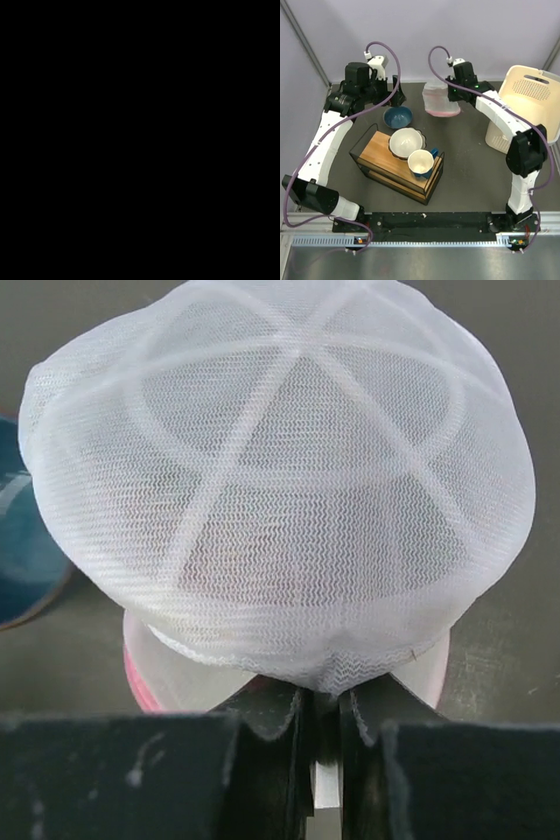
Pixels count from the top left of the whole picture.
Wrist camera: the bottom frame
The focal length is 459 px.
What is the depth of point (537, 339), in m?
0.32
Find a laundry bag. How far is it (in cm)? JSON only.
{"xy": [278, 490], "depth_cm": 8.7}
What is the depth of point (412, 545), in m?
0.09
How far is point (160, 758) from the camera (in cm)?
3.2
